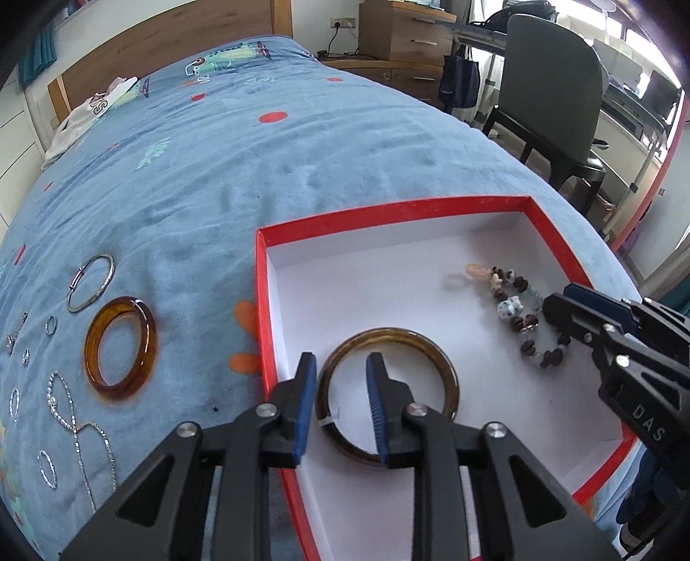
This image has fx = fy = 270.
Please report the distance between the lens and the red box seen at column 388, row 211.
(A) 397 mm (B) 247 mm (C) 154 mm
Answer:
(C)
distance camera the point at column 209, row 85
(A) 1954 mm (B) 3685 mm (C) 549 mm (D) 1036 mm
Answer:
(C)
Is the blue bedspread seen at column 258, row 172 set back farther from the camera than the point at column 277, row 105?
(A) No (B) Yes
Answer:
(A)
